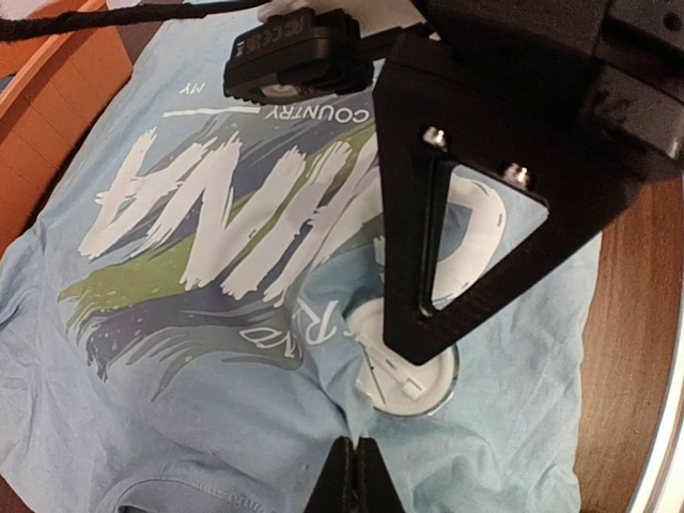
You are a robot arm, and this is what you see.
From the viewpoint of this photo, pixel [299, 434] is 124 mm away.
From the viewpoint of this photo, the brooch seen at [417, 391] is 108 mm away.
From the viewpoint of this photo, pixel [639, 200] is 179 mm away.
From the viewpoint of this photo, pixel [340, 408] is 125 mm away.
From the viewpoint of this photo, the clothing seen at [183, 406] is 140 mm away.
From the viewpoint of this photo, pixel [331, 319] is 130 mm away.
